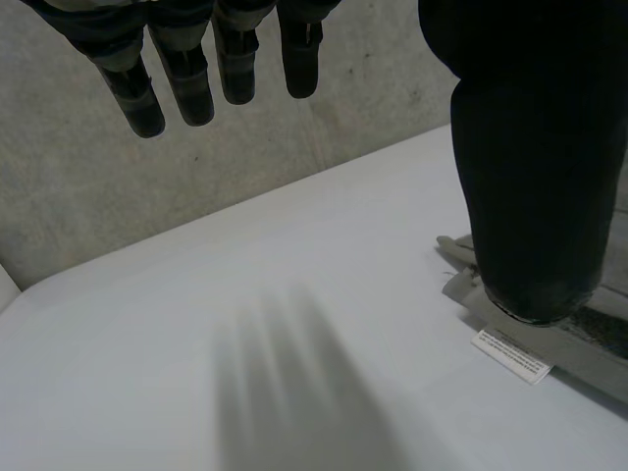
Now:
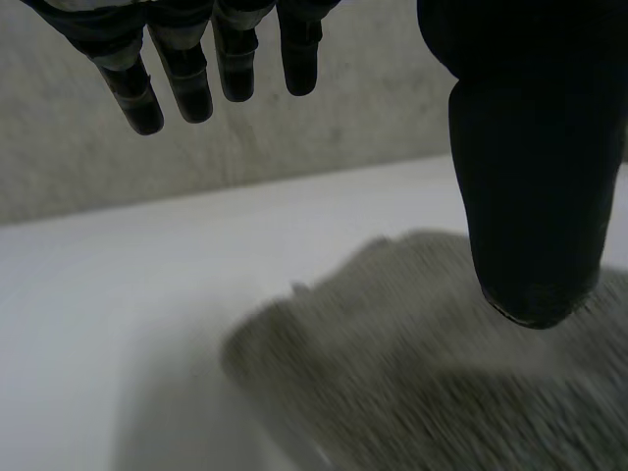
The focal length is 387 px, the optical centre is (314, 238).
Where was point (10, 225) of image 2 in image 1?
[145, 237]
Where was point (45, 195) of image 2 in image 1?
[167, 207]
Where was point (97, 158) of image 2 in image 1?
[203, 165]
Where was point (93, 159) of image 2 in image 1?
[200, 167]
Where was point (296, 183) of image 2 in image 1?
[385, 153]
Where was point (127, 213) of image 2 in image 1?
[238, 210]
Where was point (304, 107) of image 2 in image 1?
[380, 76]
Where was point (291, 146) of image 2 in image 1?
[374, 117]
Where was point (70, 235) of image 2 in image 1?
[198, 237]
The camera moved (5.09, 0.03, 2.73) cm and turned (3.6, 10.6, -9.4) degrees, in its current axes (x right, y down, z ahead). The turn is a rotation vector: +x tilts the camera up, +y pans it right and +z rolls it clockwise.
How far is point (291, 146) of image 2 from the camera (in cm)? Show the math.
Same point in image 1: (374, 117)
Lens distortion: small
Without the rotation = (374, 117) rotated by (-3.6, -10.6, 9.4) degrees = (318, 150)
Shift in x = 318 - 291 = 27 px
Pixels from centre = 318 - 314 = 4 px
Depth = (focal length × move right - pixels from centre × move ahead) / shift = (387 × 5.09 - 4 × 2.73) / 27 = (1969.83 - 10.92) / 27 = 1958.91 / 27 = 72.6 cm
